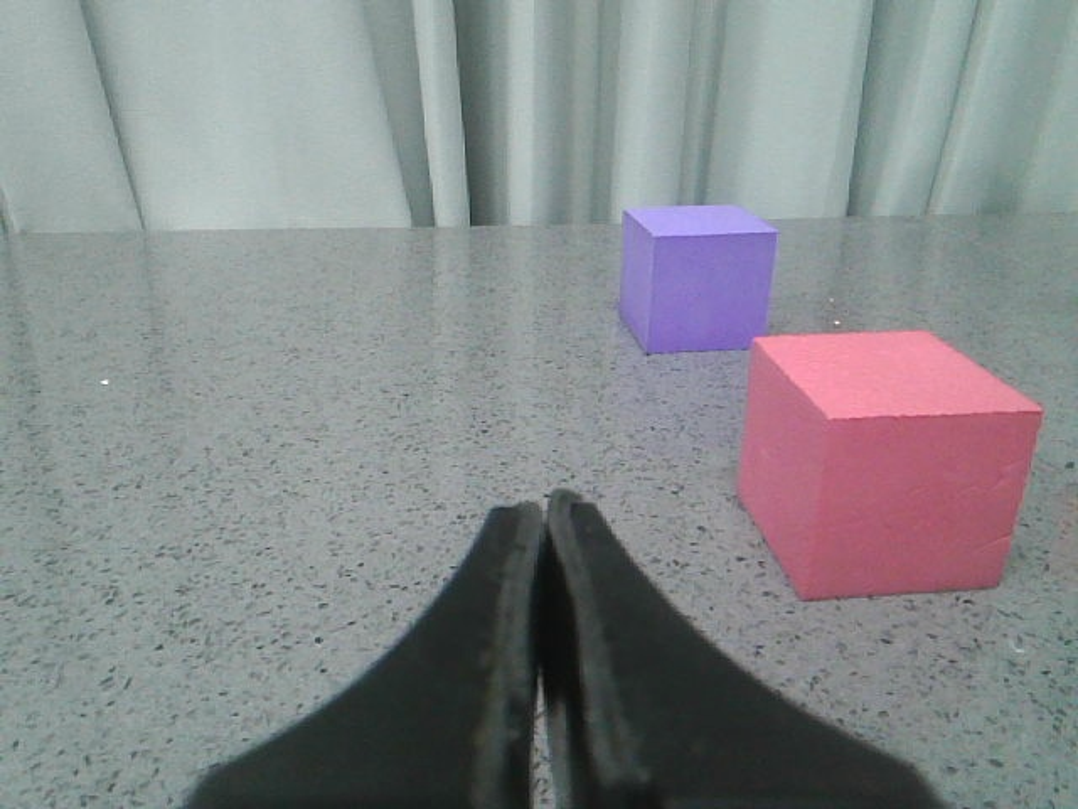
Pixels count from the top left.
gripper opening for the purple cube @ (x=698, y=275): 3.2 inches
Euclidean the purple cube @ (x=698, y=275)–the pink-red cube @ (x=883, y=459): 7.3 inches
